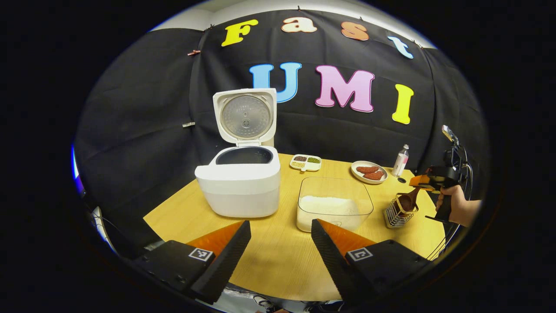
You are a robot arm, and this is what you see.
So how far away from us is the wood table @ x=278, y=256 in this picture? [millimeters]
263 mm
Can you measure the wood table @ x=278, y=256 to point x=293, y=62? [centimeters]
99.1 cm
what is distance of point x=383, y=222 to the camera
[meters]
0.317 m
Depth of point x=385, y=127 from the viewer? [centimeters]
62.8 cm
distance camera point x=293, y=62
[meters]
0.624 m
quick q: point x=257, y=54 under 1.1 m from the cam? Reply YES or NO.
YES
